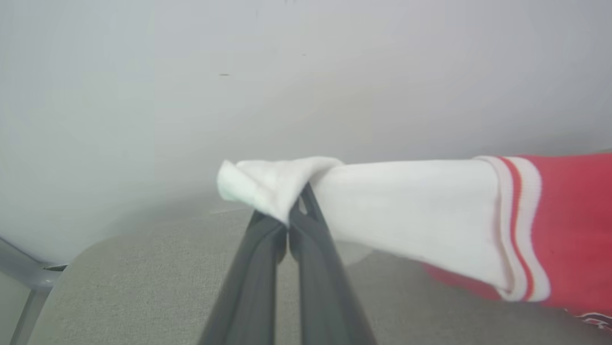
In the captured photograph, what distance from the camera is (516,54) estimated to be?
40.7cm

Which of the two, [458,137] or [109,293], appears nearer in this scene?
[109,293]

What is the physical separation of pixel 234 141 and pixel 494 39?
0.439m

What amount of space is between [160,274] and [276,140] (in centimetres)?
27.4

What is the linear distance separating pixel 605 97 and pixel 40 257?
4.205 ft

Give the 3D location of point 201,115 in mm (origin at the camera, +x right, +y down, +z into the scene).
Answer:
(-174, -96, 453)

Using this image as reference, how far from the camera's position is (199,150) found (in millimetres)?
508

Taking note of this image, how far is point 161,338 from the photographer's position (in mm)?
299

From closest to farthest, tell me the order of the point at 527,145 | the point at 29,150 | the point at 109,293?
1. the point at 109,293
2. the point at 29,150
3. the point at 527,145

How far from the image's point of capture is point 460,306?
1.021 feet

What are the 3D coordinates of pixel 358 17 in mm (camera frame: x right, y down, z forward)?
(70, -208, 361)

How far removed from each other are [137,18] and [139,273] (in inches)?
13.20

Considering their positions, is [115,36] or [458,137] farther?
[458,137]

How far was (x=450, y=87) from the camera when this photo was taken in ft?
1.449

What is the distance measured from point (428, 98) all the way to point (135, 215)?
1.997 ft

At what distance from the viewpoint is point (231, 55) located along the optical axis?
38.6cm

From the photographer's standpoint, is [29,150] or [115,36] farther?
[29,150]

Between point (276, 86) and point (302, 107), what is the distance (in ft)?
0.181

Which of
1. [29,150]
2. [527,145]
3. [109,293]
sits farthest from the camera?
[527,145]

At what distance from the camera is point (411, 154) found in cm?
54.1

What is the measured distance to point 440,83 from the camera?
0.436 metres

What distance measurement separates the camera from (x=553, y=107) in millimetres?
482

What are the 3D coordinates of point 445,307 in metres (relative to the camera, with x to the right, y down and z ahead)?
(0.153, 0.148, 0.312)
